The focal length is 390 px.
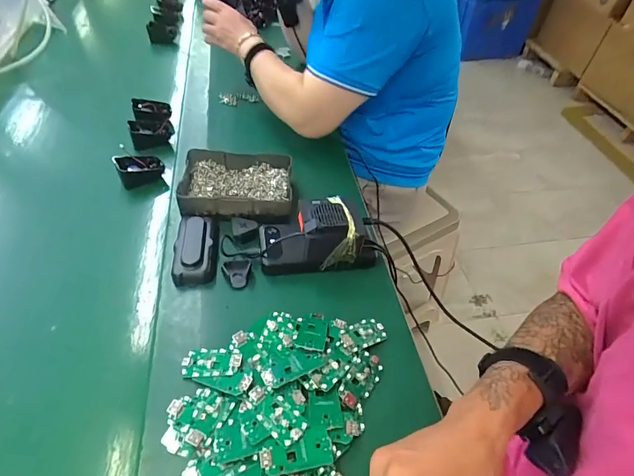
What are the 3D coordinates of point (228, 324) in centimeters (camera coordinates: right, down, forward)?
(-10.5, 10.2, 45.8)

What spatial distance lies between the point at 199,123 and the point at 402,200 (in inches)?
16.96

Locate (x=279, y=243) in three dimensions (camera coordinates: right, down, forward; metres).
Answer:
(-0.047, 0.006, 0.482)

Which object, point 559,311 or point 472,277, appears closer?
point 559,311

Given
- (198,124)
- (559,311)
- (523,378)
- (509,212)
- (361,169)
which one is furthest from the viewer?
(509,212)

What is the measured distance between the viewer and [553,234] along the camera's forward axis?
1799 mm

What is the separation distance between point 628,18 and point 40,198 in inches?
107.95

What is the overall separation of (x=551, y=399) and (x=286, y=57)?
94.0 centimetres

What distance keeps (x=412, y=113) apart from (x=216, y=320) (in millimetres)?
515

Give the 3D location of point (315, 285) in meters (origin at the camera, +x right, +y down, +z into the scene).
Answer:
(-0.002, 0.063, 0.510)

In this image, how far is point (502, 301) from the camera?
5.153 feet

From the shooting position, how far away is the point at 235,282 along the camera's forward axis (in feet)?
1.57

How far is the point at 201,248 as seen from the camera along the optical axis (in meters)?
0.49

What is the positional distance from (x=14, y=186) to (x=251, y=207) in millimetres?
379

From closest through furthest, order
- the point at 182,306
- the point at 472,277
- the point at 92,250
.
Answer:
the point at 182,306, the point at 92,250, the point at 472,277

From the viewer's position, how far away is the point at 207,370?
1.315ft

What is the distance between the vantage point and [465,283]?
4.595 feet

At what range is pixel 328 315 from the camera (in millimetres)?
468

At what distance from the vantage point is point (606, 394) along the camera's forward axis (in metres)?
0.30

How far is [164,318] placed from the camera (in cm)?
45.2

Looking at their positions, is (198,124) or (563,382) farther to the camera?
(198,124)

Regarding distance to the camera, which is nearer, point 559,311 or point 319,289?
point 559,311

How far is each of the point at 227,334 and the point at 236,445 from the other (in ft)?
0.42
